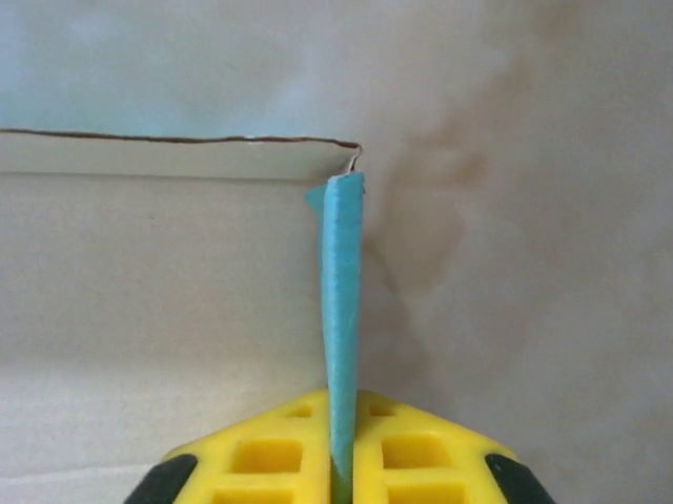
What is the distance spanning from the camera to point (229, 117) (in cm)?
8.3

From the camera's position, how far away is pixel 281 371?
110mm

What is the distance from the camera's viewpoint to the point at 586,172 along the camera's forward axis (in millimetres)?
105

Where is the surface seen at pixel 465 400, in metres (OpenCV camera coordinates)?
(0.041, 0.046, 0.130)

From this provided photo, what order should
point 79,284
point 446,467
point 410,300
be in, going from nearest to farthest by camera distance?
point 446,467 < point 79,284 < point 410,300

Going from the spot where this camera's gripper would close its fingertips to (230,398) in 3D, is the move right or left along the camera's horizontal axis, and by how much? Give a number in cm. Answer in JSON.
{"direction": "left", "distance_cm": 2.9}

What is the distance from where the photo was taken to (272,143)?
86 millimetres

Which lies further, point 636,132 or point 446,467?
point 636,132

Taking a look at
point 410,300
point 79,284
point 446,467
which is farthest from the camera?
point 410,300

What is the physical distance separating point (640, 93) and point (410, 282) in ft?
0.24

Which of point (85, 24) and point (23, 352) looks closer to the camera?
point (85, 24)

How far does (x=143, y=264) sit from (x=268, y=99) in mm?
45

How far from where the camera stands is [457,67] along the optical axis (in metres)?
0.09

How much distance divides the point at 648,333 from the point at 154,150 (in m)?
0.16

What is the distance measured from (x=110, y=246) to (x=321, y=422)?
57 mm

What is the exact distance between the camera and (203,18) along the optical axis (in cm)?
7.5

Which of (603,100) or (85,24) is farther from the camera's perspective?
(603,100)

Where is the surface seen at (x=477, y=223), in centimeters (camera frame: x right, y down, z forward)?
(3.6, -0.8, 10.5)

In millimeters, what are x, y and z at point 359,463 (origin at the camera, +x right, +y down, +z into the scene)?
(3, 31, 62)

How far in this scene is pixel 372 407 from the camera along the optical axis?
8.1 centimetres

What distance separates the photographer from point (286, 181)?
90mm

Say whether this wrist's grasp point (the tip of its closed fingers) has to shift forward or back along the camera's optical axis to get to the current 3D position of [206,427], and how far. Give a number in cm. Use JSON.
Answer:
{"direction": "forward", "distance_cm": 2.0}

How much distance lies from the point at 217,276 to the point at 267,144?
33 mm

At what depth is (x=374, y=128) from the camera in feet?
0.29

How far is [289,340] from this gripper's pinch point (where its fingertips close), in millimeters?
23

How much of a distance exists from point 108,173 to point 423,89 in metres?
0.07

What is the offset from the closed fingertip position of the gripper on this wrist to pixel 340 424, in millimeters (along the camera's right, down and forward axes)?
(0, -9, -28)
